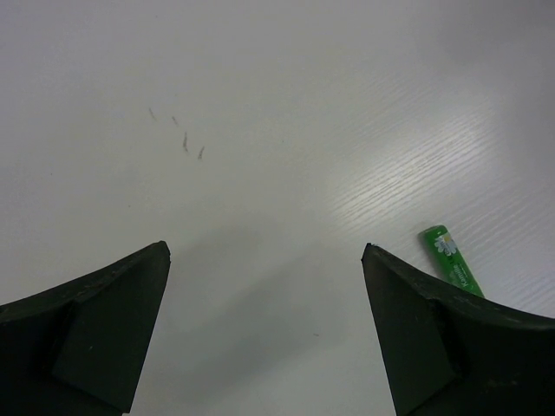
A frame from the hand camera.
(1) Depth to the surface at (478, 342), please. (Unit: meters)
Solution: 0.064 meters
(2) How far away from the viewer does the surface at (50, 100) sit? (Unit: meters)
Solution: 0.304 meters
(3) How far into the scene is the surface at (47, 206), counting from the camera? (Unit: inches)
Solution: 11.8 inches
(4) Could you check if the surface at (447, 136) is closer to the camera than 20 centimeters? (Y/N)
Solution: N
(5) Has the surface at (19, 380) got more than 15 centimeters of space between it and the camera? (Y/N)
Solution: N
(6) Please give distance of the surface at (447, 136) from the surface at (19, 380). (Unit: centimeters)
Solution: 29.5 centimeters
